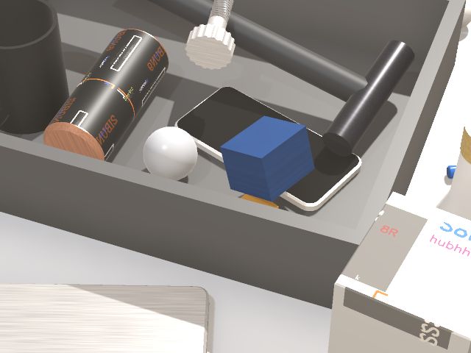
1. So how far is the point at (274, 99) from the bolt at (213, 39)? Tell me briefly.
Measured in 3D, the distance from the point at (274, 99) to the bolt at (213, 39) is 9.8 cm.
2. Would the can at (109, 95) be more than 120 cm from the camera in this shot? (Y/N)
N
3. How far away does the point at (338, 12) sit from the point where this was shot? Tell me briefly.
The point at (338, 12) sits 95.0 cm from the camera.
4. Determine whether the ball at (170, 153) is located at a distance greater than 110 cm from the camera. (Y/N)
N
